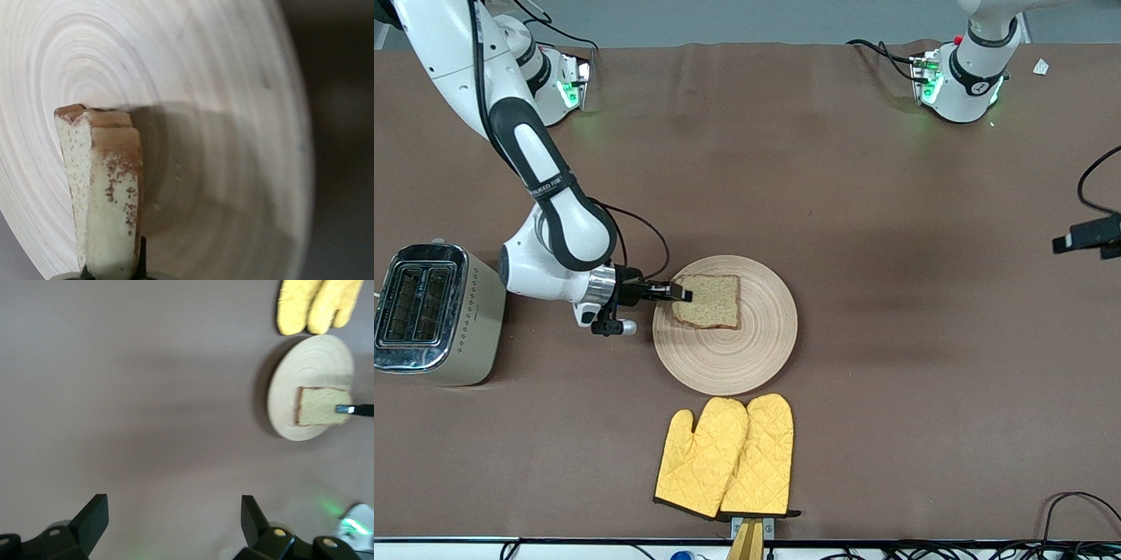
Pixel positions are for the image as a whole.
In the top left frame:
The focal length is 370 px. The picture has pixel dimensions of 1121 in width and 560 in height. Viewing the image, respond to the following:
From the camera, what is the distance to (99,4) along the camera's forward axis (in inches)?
7.60

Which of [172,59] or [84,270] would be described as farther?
[172,59]

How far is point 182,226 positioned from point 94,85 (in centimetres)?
10.0

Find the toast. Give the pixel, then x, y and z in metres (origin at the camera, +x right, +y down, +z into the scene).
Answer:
[103, 188], at (-0.027, 0.016, 0.120)

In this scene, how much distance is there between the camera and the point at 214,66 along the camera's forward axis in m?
0.15

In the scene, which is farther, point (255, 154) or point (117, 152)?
point (255, 154)

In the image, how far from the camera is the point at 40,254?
297mm

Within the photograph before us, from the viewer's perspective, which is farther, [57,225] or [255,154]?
[57,225]

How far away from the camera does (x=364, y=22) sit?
0.14m

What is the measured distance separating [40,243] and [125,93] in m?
0.17

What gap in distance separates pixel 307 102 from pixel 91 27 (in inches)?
4.91

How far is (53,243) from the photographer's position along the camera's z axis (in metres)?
0.29

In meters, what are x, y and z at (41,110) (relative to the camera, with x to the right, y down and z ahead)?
(-0.108, -0.021, 0.262)

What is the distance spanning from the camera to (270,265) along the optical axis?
0.16 metres

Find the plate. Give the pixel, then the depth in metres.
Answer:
(122,26), 0.187 metres

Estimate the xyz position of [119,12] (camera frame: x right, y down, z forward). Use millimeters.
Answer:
(-35, -65, 184)

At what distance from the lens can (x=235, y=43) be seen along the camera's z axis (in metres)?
0.14

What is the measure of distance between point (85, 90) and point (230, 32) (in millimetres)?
124

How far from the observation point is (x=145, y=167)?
213mm
